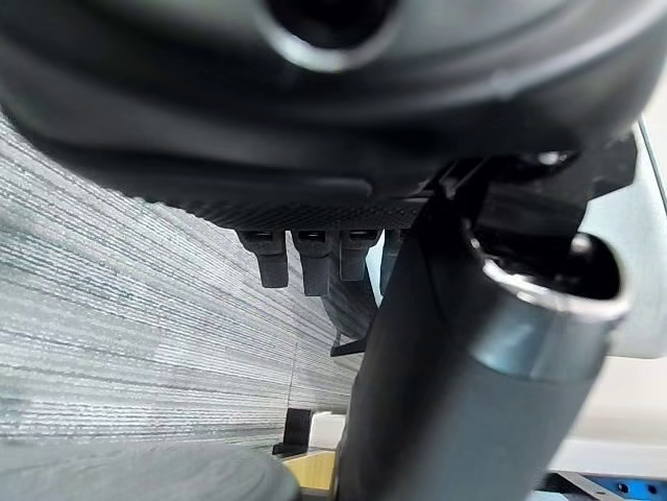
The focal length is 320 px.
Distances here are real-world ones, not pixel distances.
A straight line from the spot at x=635, y=169 to the spot at x=406, y=90 would be 2.1 inches long.
From the spot at x=421, y=184 to the spot at x=417, y=351 it is 1.5 inches.
The spot at x=480, y=401 appears at a camera distance of 2.7 inches.
Depth comparison of the spot at x=650, y=254 and the spot at x=512, y=236: the farther is the spot at x=650, y=254.
Relative to the camera, the spot at x=421, y=184 sits at a depth of 2.6 inches.
The camera's distance to the spot at x=417, y=351 comes out to 2.8 inches.
